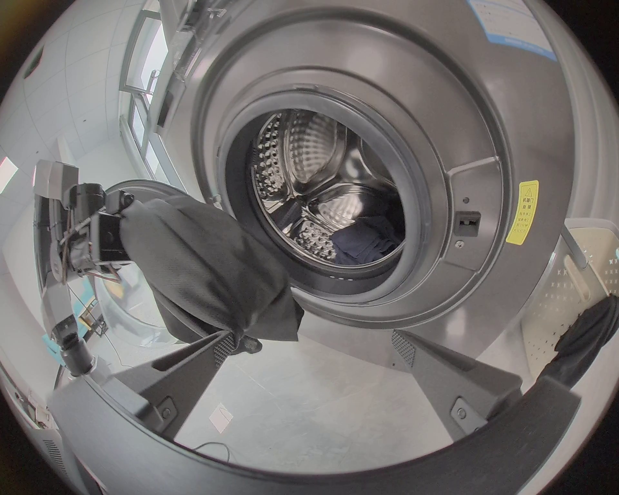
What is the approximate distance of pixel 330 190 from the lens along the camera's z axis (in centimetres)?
48.6

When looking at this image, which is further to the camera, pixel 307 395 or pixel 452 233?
pixel 307 395

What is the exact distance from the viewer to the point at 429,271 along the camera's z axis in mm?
156

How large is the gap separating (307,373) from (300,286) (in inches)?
13.23

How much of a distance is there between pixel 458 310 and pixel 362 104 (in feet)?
0.777

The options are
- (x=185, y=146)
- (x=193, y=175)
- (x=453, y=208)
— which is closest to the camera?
(x=453, y=208)

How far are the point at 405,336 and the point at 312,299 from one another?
29.6 centimetres

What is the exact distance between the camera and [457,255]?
0.127 meters

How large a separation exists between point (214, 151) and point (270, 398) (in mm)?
646

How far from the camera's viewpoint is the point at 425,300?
0.609ft

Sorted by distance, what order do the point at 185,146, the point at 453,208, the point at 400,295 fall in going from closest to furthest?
1. the point at 453,208
2. the point at 400,295
3. the point at 185,146

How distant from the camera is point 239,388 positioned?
44.9cm

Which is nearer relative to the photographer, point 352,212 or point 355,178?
point 355,178

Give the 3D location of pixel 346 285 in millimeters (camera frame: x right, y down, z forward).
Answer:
(66, 70, 297)

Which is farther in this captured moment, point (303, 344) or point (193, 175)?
point (303, 344)

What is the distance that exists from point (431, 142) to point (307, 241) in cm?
47.5

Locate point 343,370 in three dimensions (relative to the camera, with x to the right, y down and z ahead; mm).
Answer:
(100, 364, 422)

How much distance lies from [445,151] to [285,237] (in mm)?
339

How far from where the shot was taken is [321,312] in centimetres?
35.9

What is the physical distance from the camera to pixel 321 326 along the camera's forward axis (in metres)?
0.410

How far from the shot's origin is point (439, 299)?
0.558ft

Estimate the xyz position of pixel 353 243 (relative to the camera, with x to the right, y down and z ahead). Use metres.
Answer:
(0.110, -0.010, 0.410)

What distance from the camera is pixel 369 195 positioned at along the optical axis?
438mm
